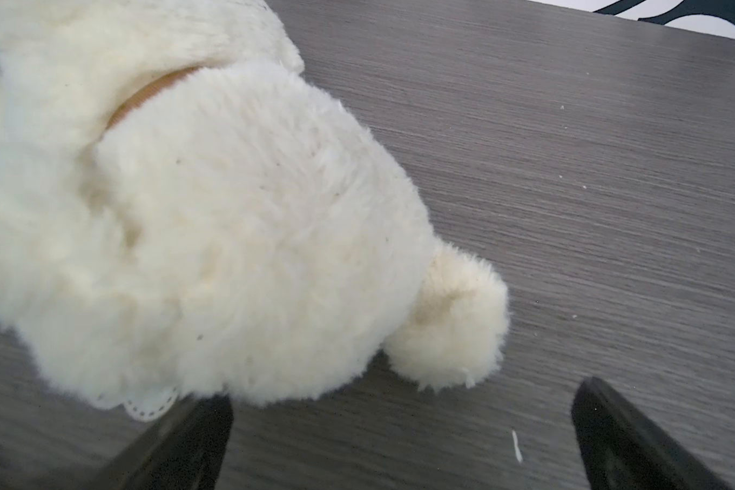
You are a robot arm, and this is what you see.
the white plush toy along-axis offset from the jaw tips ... 1.0 cm
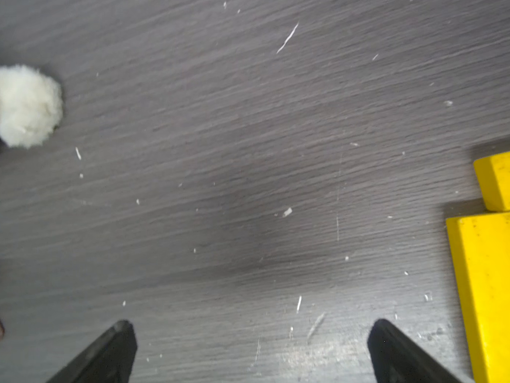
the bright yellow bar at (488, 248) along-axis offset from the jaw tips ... 4.6 cm
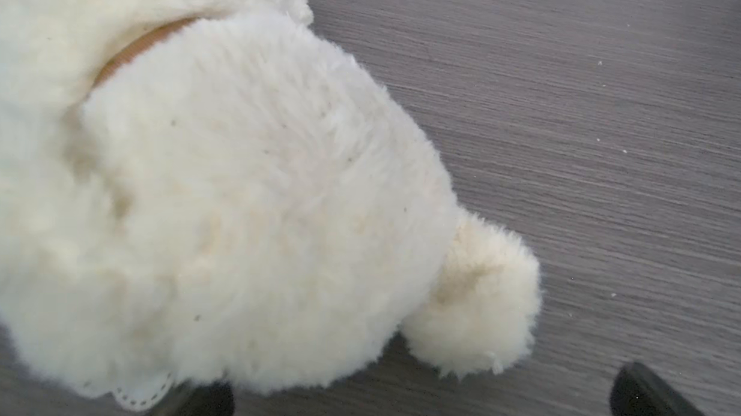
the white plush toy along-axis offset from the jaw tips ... 1.0 cm
